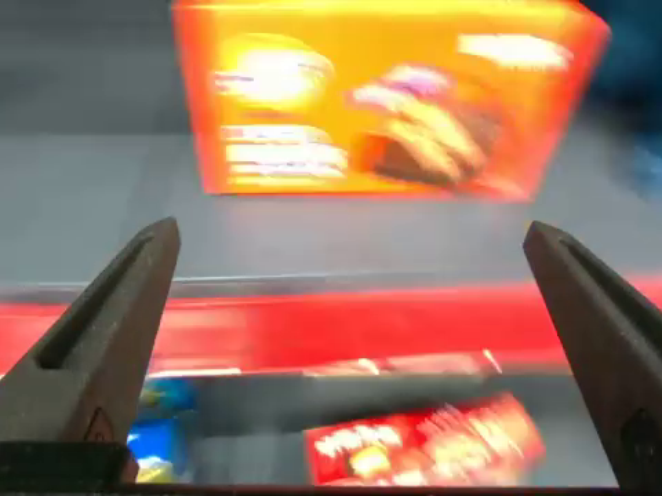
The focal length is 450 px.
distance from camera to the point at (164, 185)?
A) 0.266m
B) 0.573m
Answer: A) 0.266m
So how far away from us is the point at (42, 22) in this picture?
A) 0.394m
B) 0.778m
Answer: A) 0.394m
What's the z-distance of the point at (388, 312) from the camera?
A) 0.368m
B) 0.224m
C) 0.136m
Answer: B) 0.224m
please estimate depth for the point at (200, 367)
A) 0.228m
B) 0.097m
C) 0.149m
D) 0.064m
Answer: A) 0.228m
